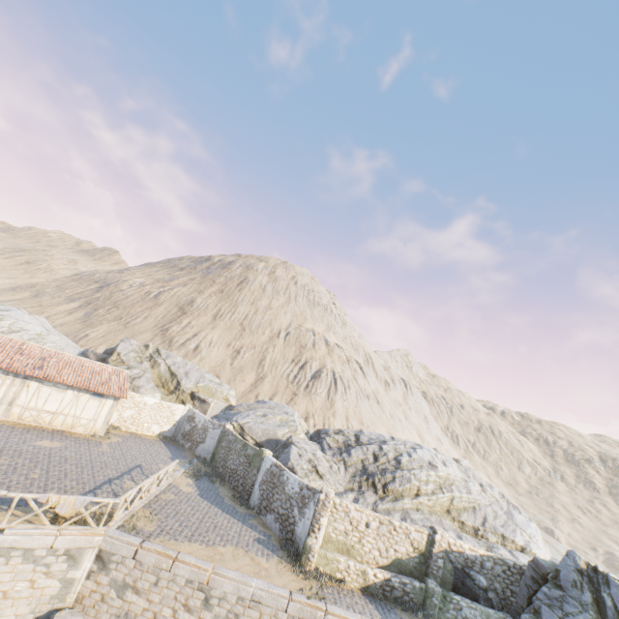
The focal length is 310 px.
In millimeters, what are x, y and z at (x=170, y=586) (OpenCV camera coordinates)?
(-5133, 10247, 11445)

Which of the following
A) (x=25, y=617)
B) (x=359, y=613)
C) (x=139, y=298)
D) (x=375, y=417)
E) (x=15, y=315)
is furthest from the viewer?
(x=139, y=298)

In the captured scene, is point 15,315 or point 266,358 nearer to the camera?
point 15,315

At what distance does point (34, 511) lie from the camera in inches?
418

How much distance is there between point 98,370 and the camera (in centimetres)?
2364

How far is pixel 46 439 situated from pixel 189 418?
11.1m

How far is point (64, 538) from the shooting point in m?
10.9

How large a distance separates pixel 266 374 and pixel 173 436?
27.5 metres

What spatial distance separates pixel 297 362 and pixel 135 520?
4805 centimetres

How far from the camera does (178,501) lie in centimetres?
1645

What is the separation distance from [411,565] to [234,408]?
21.5 m

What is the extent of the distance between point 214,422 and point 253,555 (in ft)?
45.6

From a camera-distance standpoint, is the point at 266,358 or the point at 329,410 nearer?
the point at 329,410

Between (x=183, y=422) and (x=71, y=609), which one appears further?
(x=183, y=422)

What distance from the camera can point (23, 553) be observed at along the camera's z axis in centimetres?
1031

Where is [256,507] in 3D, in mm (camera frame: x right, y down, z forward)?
(-3169, 11893, 18609)

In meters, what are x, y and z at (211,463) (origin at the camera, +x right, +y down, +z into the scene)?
(-7.64, 12.01, 24.09)

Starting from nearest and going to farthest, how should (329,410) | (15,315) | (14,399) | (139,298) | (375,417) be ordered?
(14,399)
(15,315)
(329,410)
(375,417)
(139,298)

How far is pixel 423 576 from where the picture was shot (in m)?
14.8

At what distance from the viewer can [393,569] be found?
49.6 feet

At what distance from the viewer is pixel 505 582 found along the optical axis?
1538cm

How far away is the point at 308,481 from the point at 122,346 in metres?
25.9
